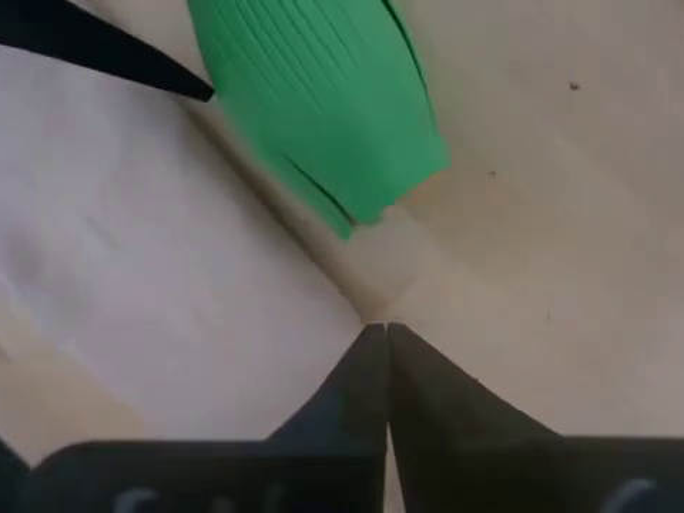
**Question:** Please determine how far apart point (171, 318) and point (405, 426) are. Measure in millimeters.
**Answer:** 120 millimeters

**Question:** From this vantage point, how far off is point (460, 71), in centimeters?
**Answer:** 13.0 centimeters

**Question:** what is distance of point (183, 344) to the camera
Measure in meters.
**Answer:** 0.177 meters

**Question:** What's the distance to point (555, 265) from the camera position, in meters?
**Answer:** 0.139 meters

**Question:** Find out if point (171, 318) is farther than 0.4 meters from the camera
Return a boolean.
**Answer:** False

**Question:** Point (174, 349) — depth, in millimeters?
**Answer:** 179 millimeters

